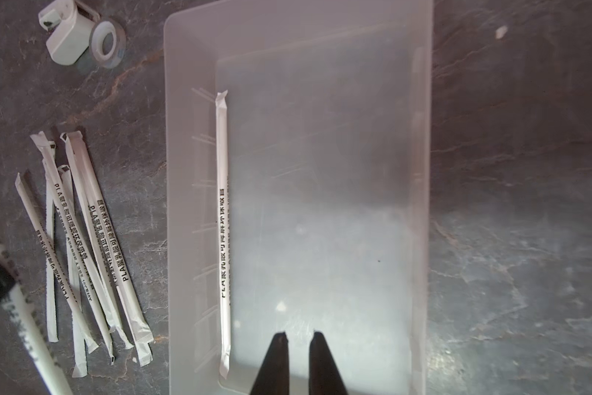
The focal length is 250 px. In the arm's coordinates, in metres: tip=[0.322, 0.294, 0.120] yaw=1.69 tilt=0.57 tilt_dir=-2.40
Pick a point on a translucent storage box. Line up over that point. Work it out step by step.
Translucent storage box: at (318, 59)
Spot straight below the gripper: (344, 277)
Error right in the picture ≈ -0.021 m
Error up in the picture ≈ 0.159 m
Picture right, in the arm's axes = (cos(yaw), sin(yaw)) = (cos(1.69), sin(1.69)) = (-0.119, 0.993)
Picture up, in the arm's axes = (-sin(yaw), cos(yaw)) = (-0.993, -0.119)
Move = error right × picture right + error up × picture up = -0.021 × (-0.119, 0.993) + 0.159 × (-0.993, -0.119) = (-0.155, -0.040) m
Target = tip + move = (0.322, 0.294) + (-0.155, -0.040) = (0.167, 0.254) m
Distance to move = √((-0.155)² + (-0.040)²) = 0.160 m
Lined up to begin with (within 0.02 m)? 0.160 ≥ 0.02, so no
